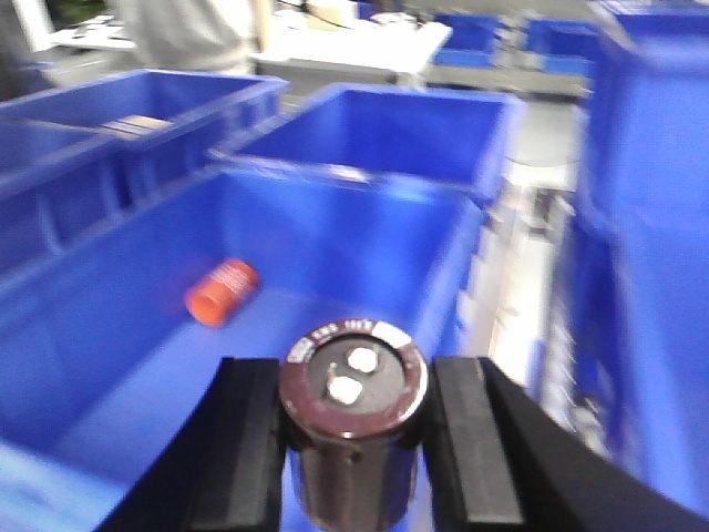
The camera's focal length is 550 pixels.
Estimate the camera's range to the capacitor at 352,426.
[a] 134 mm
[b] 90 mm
[b]
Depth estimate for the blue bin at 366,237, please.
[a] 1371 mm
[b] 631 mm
[b]
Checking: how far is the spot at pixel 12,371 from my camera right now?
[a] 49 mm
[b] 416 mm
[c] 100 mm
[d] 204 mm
[b]
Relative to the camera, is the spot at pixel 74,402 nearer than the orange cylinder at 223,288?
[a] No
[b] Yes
[b]
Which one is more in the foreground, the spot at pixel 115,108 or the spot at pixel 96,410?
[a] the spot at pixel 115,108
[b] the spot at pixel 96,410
[b]
